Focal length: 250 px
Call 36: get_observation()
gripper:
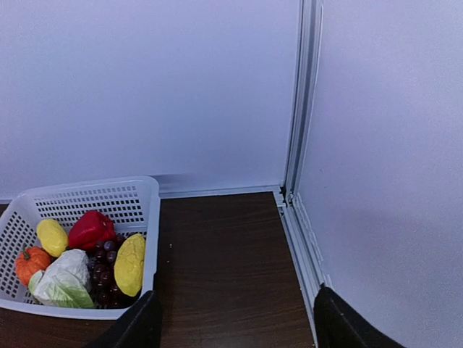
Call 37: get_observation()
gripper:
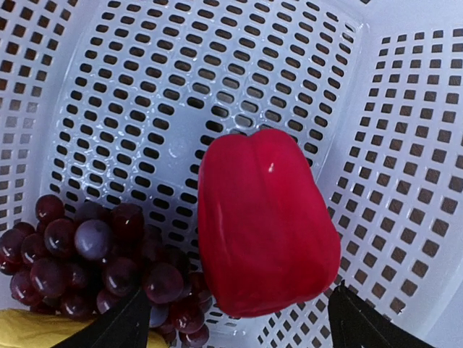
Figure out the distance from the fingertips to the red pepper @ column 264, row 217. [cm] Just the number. 3.8
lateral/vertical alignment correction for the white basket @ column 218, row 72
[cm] left 1.2, up 8.6
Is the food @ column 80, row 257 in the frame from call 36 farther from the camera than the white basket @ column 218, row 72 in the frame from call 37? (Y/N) Y
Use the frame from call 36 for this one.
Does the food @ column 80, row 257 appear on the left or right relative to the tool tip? left
